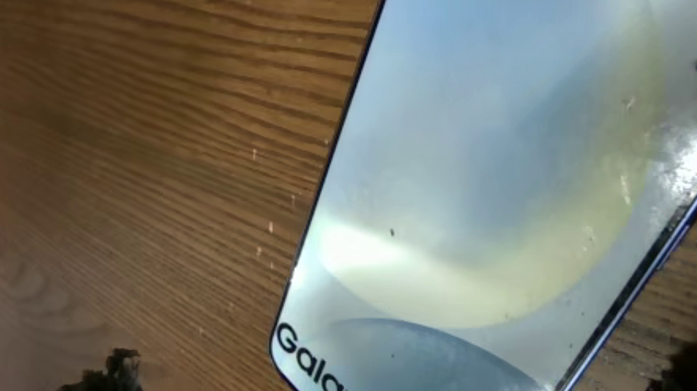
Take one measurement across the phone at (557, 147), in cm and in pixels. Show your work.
Real size ≈ 7.6 cm
Endpoints: (375, 17), (682, 237)
Apparent size = √((682 - 375)² + (237 - 17)²) = 378 px
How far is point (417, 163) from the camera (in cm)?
11.2
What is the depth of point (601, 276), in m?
0.09
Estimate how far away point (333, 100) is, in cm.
13.5
